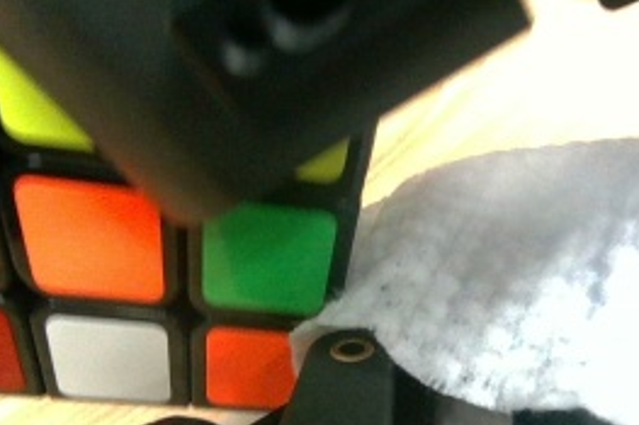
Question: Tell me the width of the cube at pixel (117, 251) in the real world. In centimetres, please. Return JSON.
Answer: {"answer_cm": 1.3}

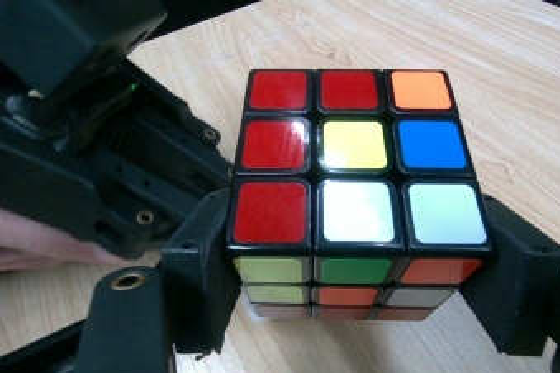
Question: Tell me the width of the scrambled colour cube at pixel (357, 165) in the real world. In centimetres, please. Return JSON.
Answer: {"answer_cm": 5.2}

